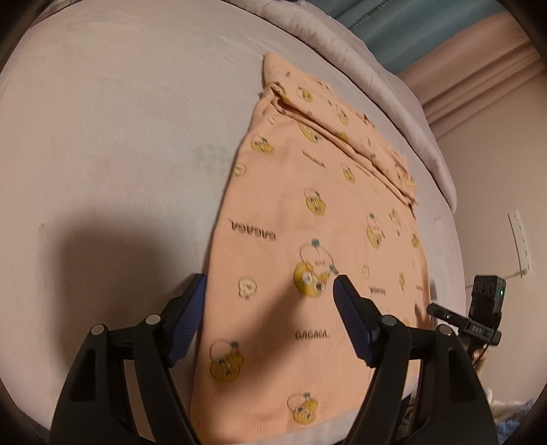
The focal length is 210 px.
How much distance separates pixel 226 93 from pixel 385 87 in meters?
0.542

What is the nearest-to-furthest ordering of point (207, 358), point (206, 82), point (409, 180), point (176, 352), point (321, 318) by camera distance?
point (176, 352) → point (207, 358) → point (321, 318) → point (206, 82) → point (409, 180)

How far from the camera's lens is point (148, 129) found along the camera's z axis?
0.134 m

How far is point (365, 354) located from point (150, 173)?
162 millimetres

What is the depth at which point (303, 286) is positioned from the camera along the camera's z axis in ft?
0.521

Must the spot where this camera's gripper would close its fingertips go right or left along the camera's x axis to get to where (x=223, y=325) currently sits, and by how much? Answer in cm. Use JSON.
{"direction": "left", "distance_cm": 3.1}

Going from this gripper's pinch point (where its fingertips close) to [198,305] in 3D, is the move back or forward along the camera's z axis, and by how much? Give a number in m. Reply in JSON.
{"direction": "back", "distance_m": 0.030}

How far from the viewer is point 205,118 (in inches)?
6.57

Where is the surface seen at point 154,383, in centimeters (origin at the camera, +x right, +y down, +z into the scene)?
(-3.8, 5.0, 4.5)

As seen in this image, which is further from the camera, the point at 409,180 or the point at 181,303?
the point at 409,180

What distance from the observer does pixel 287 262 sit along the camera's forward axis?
0.159 m

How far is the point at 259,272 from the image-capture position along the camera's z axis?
14.3 cm

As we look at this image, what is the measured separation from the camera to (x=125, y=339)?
0.211ft

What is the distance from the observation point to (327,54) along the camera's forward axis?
0.418 meters

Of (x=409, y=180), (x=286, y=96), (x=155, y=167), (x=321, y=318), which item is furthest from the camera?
(x=409, y=180)

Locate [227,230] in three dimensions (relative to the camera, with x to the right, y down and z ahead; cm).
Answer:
(-3.2, 0.4, 14.2)

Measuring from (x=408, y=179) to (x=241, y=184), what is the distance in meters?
0.376

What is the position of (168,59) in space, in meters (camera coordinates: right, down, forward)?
(-0.124, -0.192, 0.165)

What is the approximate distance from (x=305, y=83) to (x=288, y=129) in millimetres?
143

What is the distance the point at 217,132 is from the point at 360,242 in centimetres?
18.3

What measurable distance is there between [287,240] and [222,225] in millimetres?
53

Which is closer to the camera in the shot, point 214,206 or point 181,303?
point 181,303

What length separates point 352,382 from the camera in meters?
0.147

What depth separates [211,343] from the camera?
10.9 cm

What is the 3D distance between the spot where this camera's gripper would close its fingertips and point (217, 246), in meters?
0.043

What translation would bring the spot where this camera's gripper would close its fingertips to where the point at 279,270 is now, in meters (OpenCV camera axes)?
(0.003, -0.002, 0.021)

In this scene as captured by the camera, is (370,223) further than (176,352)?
Yes
